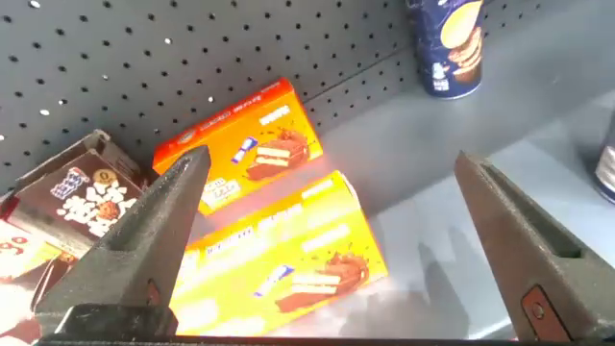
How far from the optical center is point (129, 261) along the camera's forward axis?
69 millimetres

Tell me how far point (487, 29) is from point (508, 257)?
0.44 m

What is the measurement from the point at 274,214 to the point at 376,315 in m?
0.12

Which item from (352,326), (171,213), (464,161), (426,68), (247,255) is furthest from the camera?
(426,68)

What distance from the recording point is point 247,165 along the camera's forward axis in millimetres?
378

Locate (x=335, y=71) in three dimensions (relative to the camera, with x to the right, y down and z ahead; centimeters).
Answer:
(3.3, -12.6, 38.1)

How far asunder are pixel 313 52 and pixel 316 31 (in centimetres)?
2.3

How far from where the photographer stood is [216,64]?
1.105 ft

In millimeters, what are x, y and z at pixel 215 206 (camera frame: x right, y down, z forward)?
(-118, 38, 404)

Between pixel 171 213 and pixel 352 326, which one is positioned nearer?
pixel 171 213

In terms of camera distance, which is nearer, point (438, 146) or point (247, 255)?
point (247, 255)

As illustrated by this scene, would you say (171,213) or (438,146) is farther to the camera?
(438,146)

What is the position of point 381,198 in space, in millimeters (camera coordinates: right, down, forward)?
(76, 23, 327)

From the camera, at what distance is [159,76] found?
327 millimetres

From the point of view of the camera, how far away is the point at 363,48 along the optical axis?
1.223 feet

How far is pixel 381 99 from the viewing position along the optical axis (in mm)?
425

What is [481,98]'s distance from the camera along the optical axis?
377mm

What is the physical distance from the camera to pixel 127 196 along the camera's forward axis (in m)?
0.35

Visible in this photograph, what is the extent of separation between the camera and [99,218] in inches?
13.81

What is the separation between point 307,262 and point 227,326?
8.7cm

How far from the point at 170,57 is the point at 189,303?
0.783 ft

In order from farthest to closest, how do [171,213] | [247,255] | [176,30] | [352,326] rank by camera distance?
[176,30] → [352,326] → [247,255] → [171,213]

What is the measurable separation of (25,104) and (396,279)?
38.4cm
